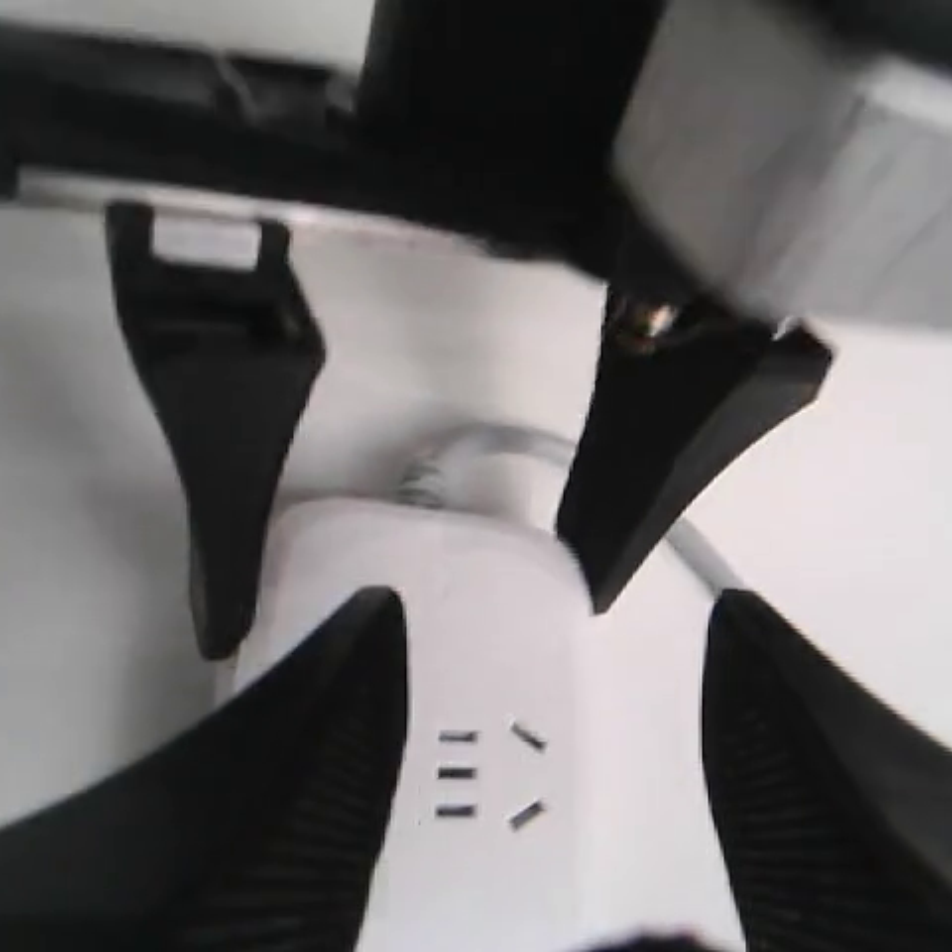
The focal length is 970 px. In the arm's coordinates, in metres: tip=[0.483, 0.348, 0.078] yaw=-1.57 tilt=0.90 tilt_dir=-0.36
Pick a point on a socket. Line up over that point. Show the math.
Socket: at (488, 772)
Spot straight below the gripper: (346, 792)
Gap right in the picture ≈ 0.020 m
Gap up in the picture ≈ 0.002 m
Picture right, in the arm's axes = (cos(yaw), sin(yaw)) = (cos(-1.57), sin(-1.57)) = (0.001, -1.000)
Picture up, in the arm's axes = (-sin(yaw), cos(yaw)) = (1.000, 0.001)
Move = gap right × picture right + gap up × picture up = 0.020 × (0.001, -1.000) + 0.002 × (1.000, 0.001) = (0.002, -0.020) m
Target = tip + move = (0.483, 0.348) + (0.002, -0.020) = (0.485, 0.328) m
Distance to move = √(0.002² + (-0.020)²) = 0.02010 m
Lined up already (within 0.02 m)? 0.02010 ≥ 0.02, so no
